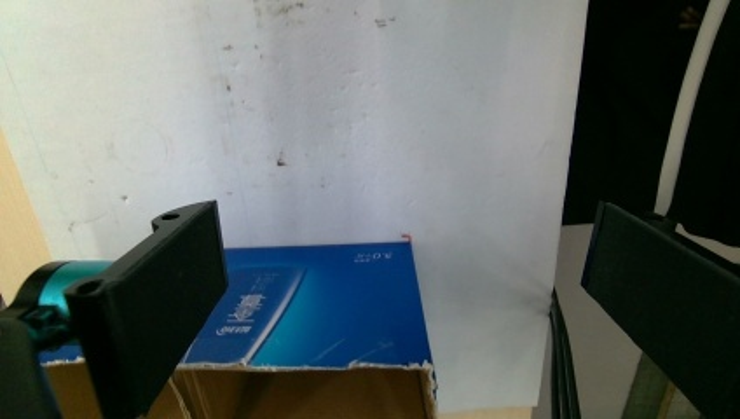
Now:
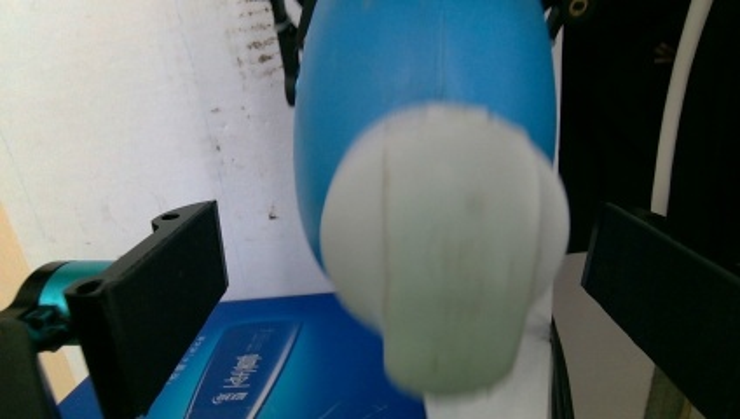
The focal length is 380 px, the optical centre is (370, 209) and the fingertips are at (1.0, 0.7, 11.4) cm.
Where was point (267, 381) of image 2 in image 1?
[272, 318]
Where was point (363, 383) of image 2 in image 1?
[369, 323]
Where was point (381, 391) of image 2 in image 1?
[386, 332]
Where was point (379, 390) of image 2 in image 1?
[384, 330]
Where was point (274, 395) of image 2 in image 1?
[279, 330]
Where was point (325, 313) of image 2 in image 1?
[332, 262]
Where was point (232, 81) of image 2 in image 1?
[247, 17]
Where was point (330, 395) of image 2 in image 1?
[336, 332]
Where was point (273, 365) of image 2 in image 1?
[277, 305]
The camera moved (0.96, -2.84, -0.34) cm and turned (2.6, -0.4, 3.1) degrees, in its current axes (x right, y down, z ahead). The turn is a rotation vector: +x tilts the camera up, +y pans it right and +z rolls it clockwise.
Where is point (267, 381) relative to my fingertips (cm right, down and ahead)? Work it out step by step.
Same point in image 1: (272, 318)
Lens distortion: small
Corrected for the turn = (272, 318) rotated by (-2.6, 0.4, -3.1) degrees = (280, 342)
Disparity in y = 342 - 381 = -39 px
Pixels from centre = 342 - 209 = 133 px
Depth = (focal length * move down - pixels from centre * move ahead) / disparity = (380 * (-2.84) - 133 * (-0.34)) / (-39) = (-1079.2 - (-45.22)) / (-39) = -1033.98 / (-39) = 26.5 cm
Right of the camera = (x - centre x) * depth / focal length = (267 - 370) * 26.5 / 380 = -7.2 cm
Down from the camera = (y - centre y) * depth / focal length = (381 - 209) * 26.5 / 380 = 12.0 cm
From the fingertips = (right, down, depth) - fingertips = (-7.2, 12.0, 26.5) - (1.0, 0.7, 11.4) = (-8.2, 11.3, 15.1) cm
Would closing now pinch that exact spot? no
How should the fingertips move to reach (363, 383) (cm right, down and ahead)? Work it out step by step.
Same point in image 1: (369, 323)
Lens distortion: small
Corrected for the turn = (369, 323) rotated by (-2.6, 0.4, -3.1) degrees = (378, 342)
Disparity in y = 342 - 383 = -41 px
Pixels from centre = 342 - 209 = 133 px
Depth = (focal length * move down - pixels from centre * move ahead) / disparity = (380 * (-2.84) - 133 * (-0.34)) / (-41) = (-1079.2 - (-45.22)) / (-41) = -1033.98 / (-41) = 25.2 cm
Right of the camera = (x - centre x) * depth / focal length = (363 - 370) * 25.2 / 380 = -0.5 cm
Down from the camera = (y - centre y) * depth / focal length = (383 - 209) * 25.2 / 380 = 11.5 cm
From the fingertips = (right, down, depth) - fingertips = (-0.5, 11.5, 25.2) - (1.0, 0.7, 11.4) = (-1.5, 10.8, 13.8) cm
Would closing now pinch that exact spot? no
